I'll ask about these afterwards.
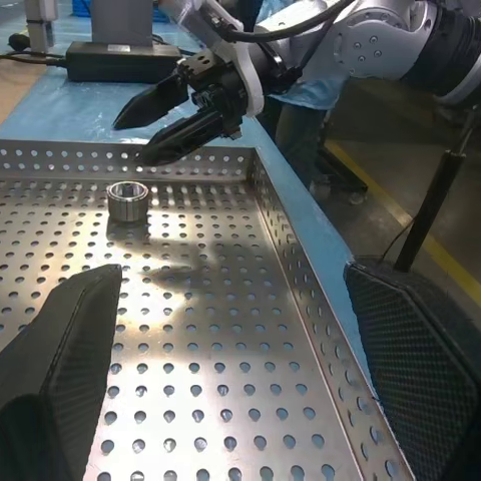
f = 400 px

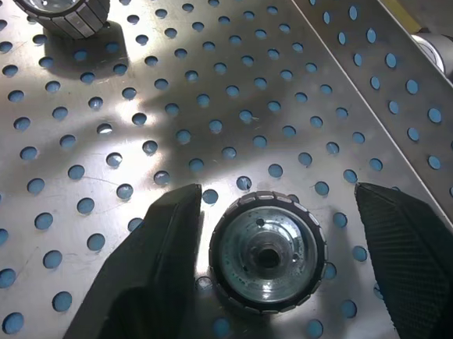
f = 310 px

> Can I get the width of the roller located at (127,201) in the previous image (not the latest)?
About 3 centimetres
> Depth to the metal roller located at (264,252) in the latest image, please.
About 9 centimetres
